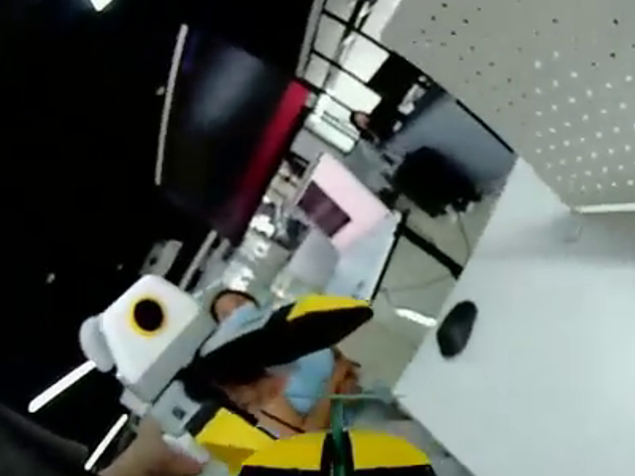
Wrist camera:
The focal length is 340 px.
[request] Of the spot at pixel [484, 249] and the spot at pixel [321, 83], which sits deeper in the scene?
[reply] The spot at pixel [321, 83]
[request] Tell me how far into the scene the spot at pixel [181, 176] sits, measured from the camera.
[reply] 90.8 centimeters
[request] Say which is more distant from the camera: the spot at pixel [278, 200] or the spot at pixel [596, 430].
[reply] The spot at pixel [278, 200]
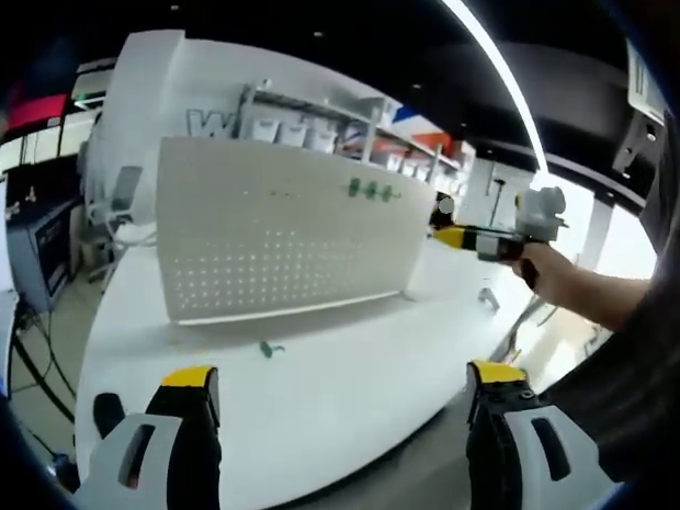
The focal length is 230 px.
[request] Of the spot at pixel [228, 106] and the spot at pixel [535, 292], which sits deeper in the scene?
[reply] The spot at pixel [228, 106]
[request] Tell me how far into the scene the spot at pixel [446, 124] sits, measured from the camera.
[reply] 364.1 centimeters
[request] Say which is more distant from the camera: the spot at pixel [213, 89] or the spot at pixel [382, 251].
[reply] The spot at pixel [213, 89]
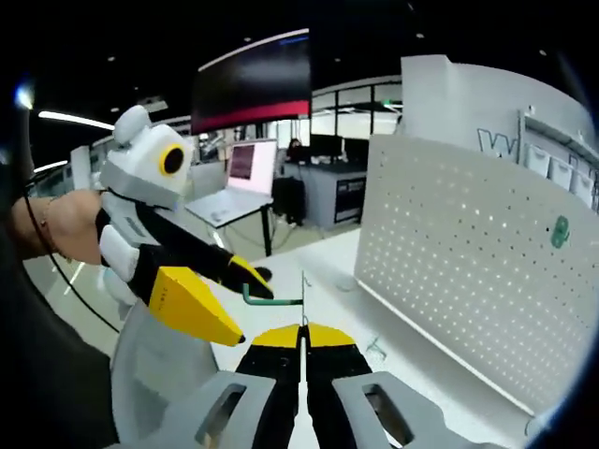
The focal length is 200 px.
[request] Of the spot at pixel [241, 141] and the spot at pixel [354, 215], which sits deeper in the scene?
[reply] The spot at pixel [354, 215]
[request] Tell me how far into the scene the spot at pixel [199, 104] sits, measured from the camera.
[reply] 64.7 centimeters
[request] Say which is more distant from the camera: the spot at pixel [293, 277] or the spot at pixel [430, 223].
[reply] The spot at pixel [293, 277]
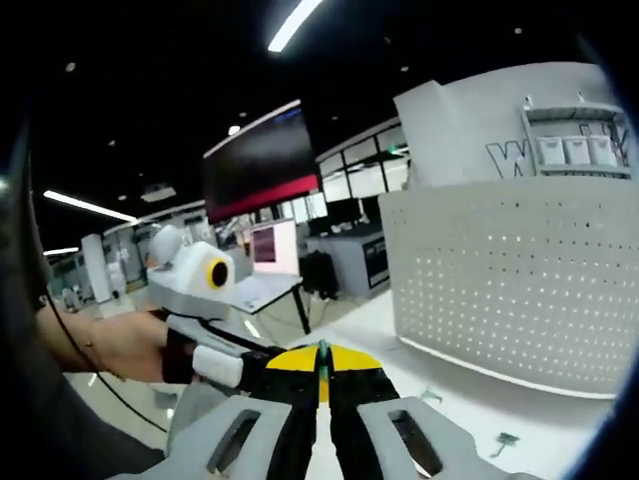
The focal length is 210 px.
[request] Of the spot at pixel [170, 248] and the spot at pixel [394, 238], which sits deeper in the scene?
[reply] The spot at pixel [394, 238]
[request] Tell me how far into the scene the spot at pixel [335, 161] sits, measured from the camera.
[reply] 483.9 centimeters
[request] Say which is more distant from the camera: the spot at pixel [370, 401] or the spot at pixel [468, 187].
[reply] The spot at pixel [468, 187]
